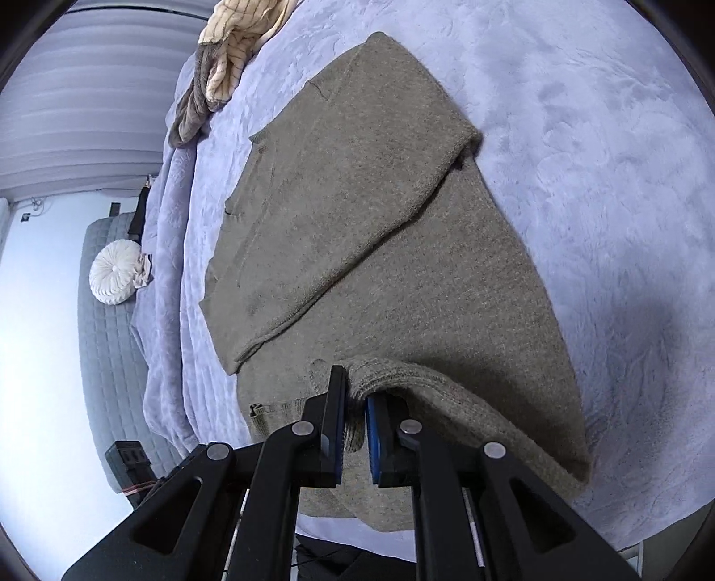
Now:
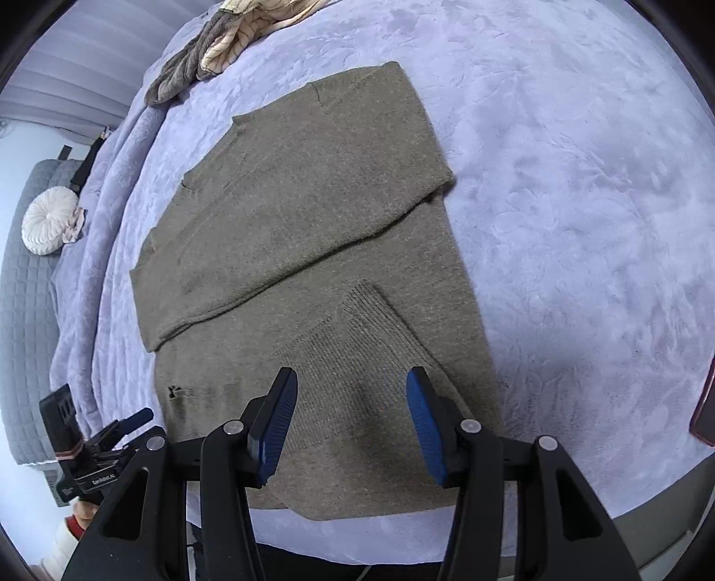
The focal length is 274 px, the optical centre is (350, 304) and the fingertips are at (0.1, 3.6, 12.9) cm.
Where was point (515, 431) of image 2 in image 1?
[597, 427]
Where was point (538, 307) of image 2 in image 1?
[609, 267]
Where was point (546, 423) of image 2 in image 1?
[633, 414]
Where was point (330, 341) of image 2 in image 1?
[385, 344]
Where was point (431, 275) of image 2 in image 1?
[479, 252]
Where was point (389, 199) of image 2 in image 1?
[415, 175]
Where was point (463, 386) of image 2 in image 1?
[532, 380]
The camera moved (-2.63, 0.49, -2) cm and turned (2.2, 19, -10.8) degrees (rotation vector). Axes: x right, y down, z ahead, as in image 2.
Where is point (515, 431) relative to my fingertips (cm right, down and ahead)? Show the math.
Match in image 1: (597, 427)
Lens distortion: too large to triangulate
Depth by eye ~ 13.2 cm
Right of the camera ~ 10.1 cm
Down from the camera ~ 7.8 cm
From the fingertips = (right, down, depth) - fingertips = (10.1, 7.8, 13.2) - (0.1, 3.6, 12.9) = (10.0, 4.2, 0.3) cm
Between the fingers? no
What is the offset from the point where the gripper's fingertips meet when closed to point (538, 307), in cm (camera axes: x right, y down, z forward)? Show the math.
Match in image 1: (609, 267)
Lens distortion: too large to triangulate
Depth by eye ~ 13.8 cm
Right of the camera ~ 11.4 cm
Down from the camera ~ 0.2 cm
From the fingertips = (right, down, depth) - fingertips = (11.4, 0.2, 13.8) - (0.1, 3.6, 12.9) = (11.3, -3.4, 0.9) cm
Between the fingers? no
